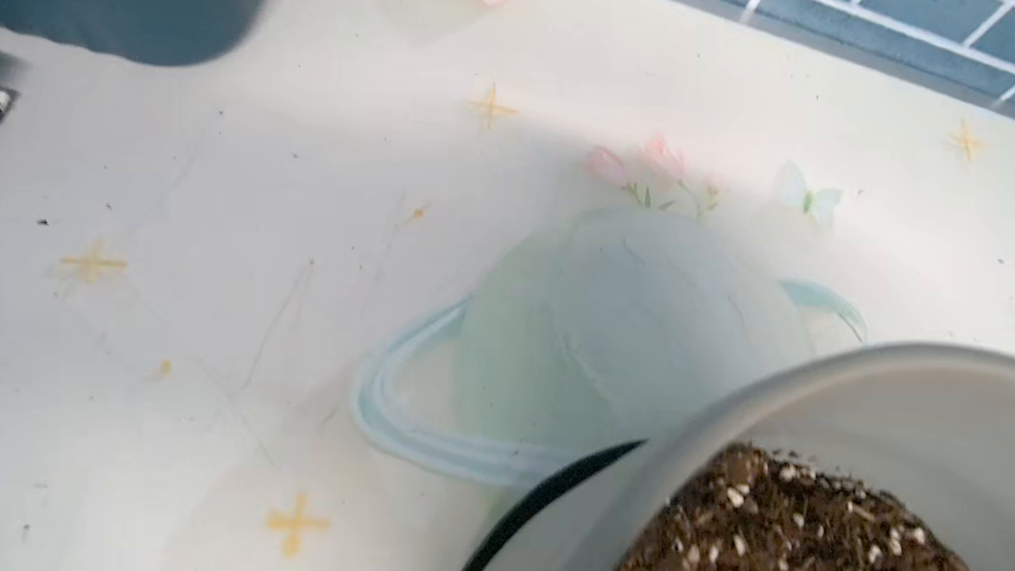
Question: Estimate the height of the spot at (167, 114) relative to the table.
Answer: 0.0 cm

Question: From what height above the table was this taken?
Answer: 26.6 cm

